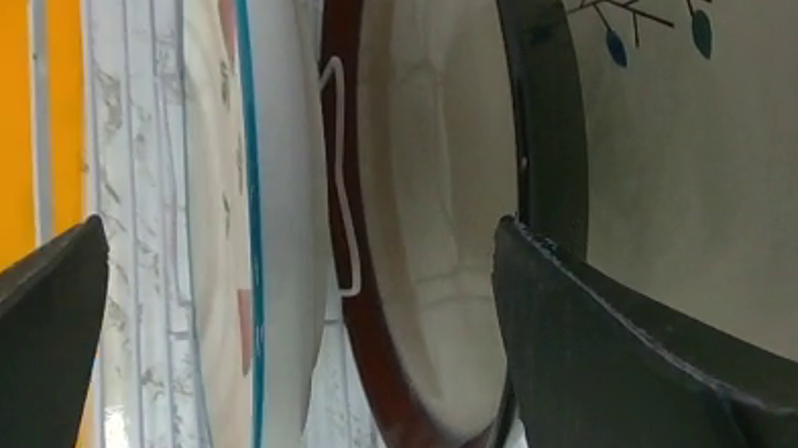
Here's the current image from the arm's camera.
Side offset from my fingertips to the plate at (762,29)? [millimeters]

Right by 114 millimeters

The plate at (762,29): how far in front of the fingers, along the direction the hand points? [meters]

Approximately 0.06 meters

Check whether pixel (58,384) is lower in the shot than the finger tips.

Yes

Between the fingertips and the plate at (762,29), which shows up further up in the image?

The plate at (762,29)

